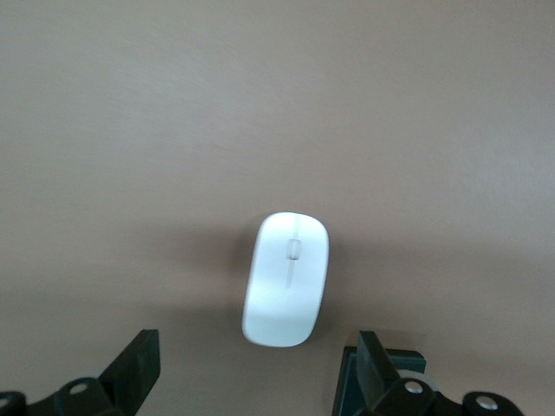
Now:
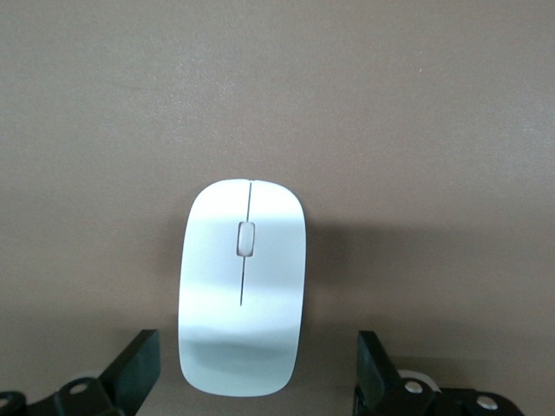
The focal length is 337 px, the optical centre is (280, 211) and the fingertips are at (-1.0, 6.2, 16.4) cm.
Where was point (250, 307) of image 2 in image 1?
[292, 291]
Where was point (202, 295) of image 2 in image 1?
[265, 282]
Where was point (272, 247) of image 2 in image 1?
[308, 255]
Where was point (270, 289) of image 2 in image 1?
[305, 280]
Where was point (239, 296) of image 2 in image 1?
[286, 283]
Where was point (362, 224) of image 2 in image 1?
[358, 244]
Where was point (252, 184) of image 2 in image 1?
[297, 216]
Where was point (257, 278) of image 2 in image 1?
[299, 273]
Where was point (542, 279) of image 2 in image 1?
[461, 285]
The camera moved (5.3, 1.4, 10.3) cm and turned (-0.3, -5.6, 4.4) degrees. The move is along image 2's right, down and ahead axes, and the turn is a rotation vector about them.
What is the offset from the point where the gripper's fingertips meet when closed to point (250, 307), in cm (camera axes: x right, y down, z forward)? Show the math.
Same point in image 1: (292, 291)
Lens distortion: small
With the camera's turn undone = (292, 291) rotated by (0.3, 5.6, -4.4) degrees = (331, 287)
Shift in x = 331 − 250 = 81 px
Pixels from centre = 331 − 280 = 51 px
Depth = (focal length × move right − pixels from centre × move ahead) / shift = (337 × 5.3 − 51 × 10.3) / 81 = (1786.1 − 525.3) / 81 = 1260.8 / 81 = 15.6 cm
Right of the camera = (x − centre x) × depth / focal length = (250 − 280) × 15.6 / 337 = -1.4 cm
Down from the camera = (y − centre y) × depth / focal length = (307 − 211) × 15.6 / 337 = 4.4 cm
From the fingertips = (right, down, depth) − fingertips = (-1.4, 4.4, 15.6) − (-1.0, 6.2, 16.4) = (-0.4, -1.8, -0.8) cm
Is that point where the fingertips would close? no
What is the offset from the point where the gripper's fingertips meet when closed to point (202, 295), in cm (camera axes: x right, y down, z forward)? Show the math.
Same point in image 1: (265, 282)
Lens distortion: small
With the camera's turn undone = (265, 282) rotated by (0.3, 5.6, -4.4) degrees = (303, 280)
Shift in x = 303 − 202 = 101 px
Pixels from centre = 303 − 280 = 23 px
Depth = (focal length × move right − pixels from centre × move ahead) / shift = (337 × 5.3 − 23 × 10.3) / 101 = (1786.1 − 236.9) / 101 = 1549.2 / 101 = 15.3 cm
Right of the camera = (x − centre x) × depth / focal length = (202 − 280) × 15.3 / 337 = -3.5 cm
Down from the camera = (y − centre y) × depth / focal length = (295 − 211) × 15.3 / 337 = 3.8 cm
From the fingertips = (right, down, depth) − fingertips = (-3.5, 3.8, 15.3) − (-1.0, 6.2, 16.4) = (-2.5, -2.4, -1.1) cm
Is that point where the fingertips would close? no
